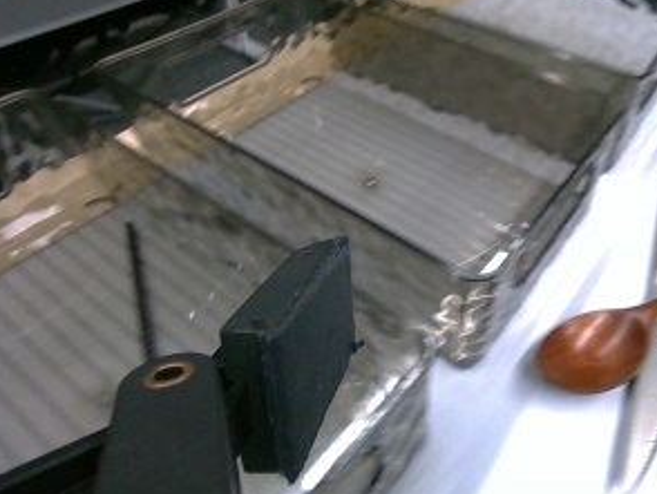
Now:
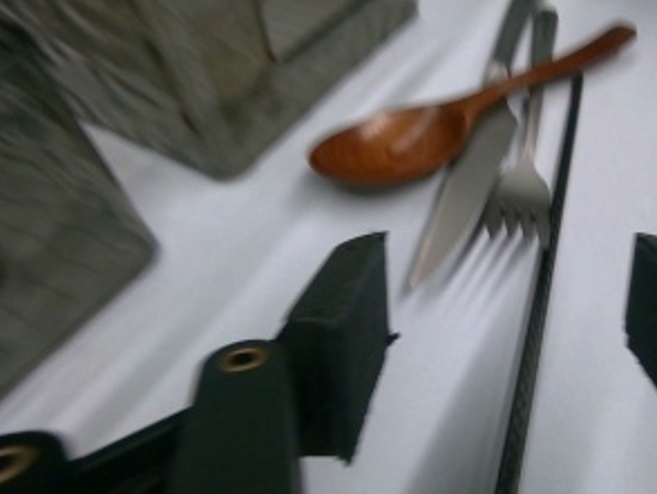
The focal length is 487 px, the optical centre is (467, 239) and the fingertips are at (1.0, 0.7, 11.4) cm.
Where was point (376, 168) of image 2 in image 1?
[583, 371]
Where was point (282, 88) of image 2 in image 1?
[513, 302]
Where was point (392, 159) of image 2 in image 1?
[595, 364]
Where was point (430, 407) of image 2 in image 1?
out of view
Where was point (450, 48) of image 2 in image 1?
[616, 239]
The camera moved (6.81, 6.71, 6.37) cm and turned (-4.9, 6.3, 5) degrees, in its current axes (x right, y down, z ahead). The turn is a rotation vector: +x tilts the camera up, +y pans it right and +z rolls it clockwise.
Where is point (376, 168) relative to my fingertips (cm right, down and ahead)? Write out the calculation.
Same point in image 1: (583, 371)
Lens distortion: small
Corrected for the turn = (583, 371) rotated by (4.9, -6.3, -5) degrees = (535, 317)
Disparity in x = 535 - 376 = 159 px
Pixels from centre = 535 - 467 = 68 px
Depth = (focal length * move right - pixels from centre * move ahead) / disparity = (487 * 6.81 - 68 * 6.37) / 159 = (3316.47 - 433.16) / 159 = 2883.31 / 159 = 18.1 cm
Right of the camera = (x - centre x) * depth / focal length = (376 - 467) * 18.1 / 487 = -3.4 cm
Down from the camera = (y - centre y) * depth / focal length = (168 - 239) * 18.1 / 487 = -2.6 cm
From the fingertips = (right, down, depth) - fingertips = (-3.4, -2.6, 18.1) - (1.0, 0.7, 11.4) = (-4.4, -3.3, 6.7) cm
Would the fingertips close on that exact spot? no
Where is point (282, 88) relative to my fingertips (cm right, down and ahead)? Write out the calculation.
Same point in image 1: (513, 302)
Lens distortion: small
Corrected for the turn = (513, 302) rotated by (4.9, -6.3, -5) degrees = (463, 258)
Disparity in x = 463 - 282 = 181 px
Pixels from centre = 463 - 467 = -4 px
Depth = (focal length * move right - pixels from centre * move ahead) / disparity = (487 * 6.81 - (-4) * 6.37) / 181 = (3316.47 - (-25.48)) / 181 = 3341.95 / 181 = 18.5 cm
Right of the camera = (x - centre x) * depth / focal length = (282 - 467) * 18.5 / 487 = -7.0 cm
Down from the camera = (y - centre y) * depth / focal length = (88 - 239) * 18.5 / 487 = -5.7 cm
From the fingertips = (right, down, depth) - fingertips = (-7.0, -5.7, 18.5) - (1.0, 0.7, 11.4) = (-8.0, -6.4, 7.1) cm
Would the fingertips close on that exact spot? no
